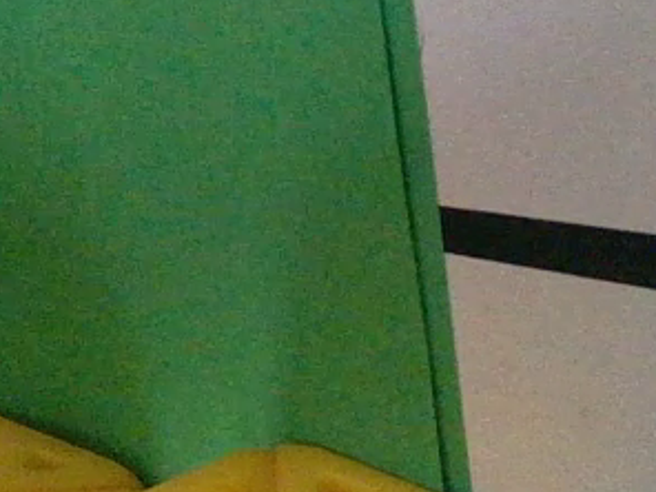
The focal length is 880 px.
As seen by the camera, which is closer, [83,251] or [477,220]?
[477,220]

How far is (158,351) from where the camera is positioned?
4.14 inches

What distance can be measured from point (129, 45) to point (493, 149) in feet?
0.143

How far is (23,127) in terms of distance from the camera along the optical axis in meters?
0.109

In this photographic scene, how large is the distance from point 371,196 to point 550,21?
2.2 centimetres

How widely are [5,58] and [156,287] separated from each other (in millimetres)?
36

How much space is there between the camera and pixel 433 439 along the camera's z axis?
81mm

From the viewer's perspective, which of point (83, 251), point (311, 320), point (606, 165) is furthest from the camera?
point (83, 251)

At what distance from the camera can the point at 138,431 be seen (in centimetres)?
11.3

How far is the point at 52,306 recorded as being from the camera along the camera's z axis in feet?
0.387

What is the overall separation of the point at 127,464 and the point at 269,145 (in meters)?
0.057

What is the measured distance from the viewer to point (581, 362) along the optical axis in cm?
6.9

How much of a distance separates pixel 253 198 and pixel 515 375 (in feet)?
0.098

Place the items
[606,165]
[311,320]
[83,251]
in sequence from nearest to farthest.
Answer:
[606,165], [311,320], [83,251]

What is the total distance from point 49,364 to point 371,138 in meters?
0.070

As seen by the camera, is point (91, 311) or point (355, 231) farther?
point (91, 311)

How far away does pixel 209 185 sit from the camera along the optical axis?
90 mm

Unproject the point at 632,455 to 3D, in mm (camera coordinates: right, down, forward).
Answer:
(23, 15, 69)

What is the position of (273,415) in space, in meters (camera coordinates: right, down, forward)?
(-0.006, 0.018, 0.094)

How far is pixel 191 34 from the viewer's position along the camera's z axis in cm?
8.5

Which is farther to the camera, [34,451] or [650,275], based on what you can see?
[34,451]

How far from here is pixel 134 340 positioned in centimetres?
10.8

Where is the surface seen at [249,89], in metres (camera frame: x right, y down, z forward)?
(-0.007, -0.015, 0.082)
